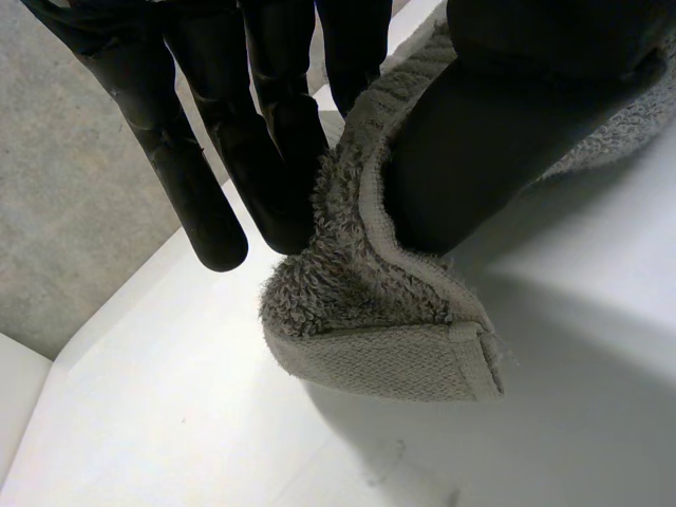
- How far away does the spot at pixel <116, 345> sit from the point where this was shot? A rough figure will do. Don't use digits.
- four hundred eighteen millimetres
- Find the distance between the spot at pixel <116, 345> and the spot at pixel <518, 468>. A rough figure will do. Don't use digits.
- four hundred twelve millimetres
- Distance from camera to the spot at pixel <83, 415>: does it exceed 240 millimetres? Return a boolean.
- true
- distance camera the spot at pixel <530, 350>
A rough figure will do. Don't use digits.
- one hundred thirty-two millimetres
- Tell me the distance from the viewpoint to the spot at pixel <518, 468>. A rough figure will do. Don't use digits.
- one hundred thirteen millimetres
